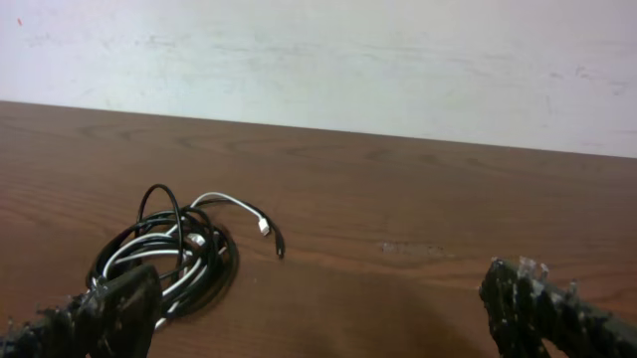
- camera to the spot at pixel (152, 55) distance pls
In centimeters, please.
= 60.9
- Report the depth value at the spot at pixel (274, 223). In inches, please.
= 15.0
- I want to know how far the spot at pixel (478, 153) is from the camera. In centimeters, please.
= 55.4
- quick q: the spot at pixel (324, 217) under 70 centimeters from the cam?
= Yep
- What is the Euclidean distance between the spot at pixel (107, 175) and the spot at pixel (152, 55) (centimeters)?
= 27.3
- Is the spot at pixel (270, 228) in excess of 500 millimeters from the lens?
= Nope
